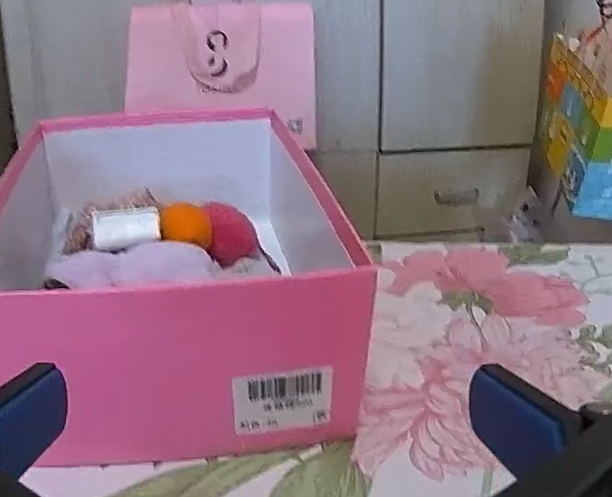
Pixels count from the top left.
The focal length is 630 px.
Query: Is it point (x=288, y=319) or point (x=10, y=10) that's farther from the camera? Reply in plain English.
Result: Point (x=10, y=10), it's more distant.
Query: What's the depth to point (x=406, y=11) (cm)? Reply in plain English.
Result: About 114.1 centimeters from the camera.
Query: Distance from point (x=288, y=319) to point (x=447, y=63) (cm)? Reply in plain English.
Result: Looks like 104.0 centimeters.
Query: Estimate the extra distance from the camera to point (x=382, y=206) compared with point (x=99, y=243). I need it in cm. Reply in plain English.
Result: 94.6 centimeters behind.
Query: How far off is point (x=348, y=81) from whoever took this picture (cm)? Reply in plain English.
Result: 118.4 centimeters or so.
